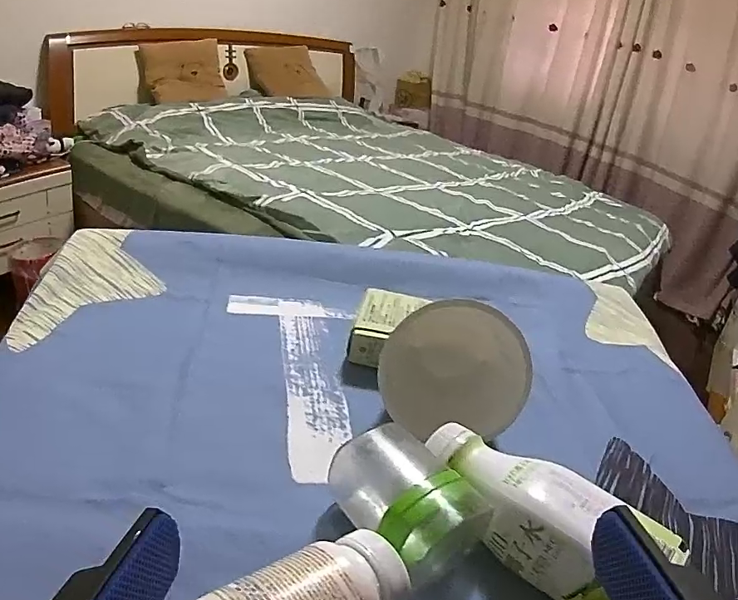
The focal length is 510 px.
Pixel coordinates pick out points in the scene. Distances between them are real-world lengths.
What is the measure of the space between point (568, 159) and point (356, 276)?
2978mm

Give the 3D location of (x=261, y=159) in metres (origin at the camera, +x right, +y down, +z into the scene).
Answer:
(-0.369, -0.494, 1.705)

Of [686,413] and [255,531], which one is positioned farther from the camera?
[686,413]

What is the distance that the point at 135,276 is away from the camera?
0.440m

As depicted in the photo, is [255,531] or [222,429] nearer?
[255,531]

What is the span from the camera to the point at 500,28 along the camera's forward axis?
3084 millimetres

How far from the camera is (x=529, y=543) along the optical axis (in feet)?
0.713

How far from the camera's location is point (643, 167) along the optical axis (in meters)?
2.736

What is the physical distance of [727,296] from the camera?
245.8 cm

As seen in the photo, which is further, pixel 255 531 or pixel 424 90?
pixel 424 90

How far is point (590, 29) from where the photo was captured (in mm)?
2717

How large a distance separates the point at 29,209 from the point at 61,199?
0.453 feet

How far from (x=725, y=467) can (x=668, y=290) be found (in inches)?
111.61

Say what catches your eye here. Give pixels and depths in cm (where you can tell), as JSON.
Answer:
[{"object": "blue tabletop", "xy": [94, 427], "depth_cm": 27.9}, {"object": "small green carton", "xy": [376, 323]}, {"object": "white-and-green drink bottle", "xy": [543, 518], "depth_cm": 21.5}, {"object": "paper cup", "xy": [455, 377], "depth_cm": 31.2}, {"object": "green band", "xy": [410, 510]}]

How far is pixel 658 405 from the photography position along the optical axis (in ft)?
1.313

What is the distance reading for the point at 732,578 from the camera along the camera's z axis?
0.235 m

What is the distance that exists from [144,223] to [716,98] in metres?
3.015

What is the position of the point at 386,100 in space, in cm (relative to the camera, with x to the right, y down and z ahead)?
(11.8, -147.9, 359.0)
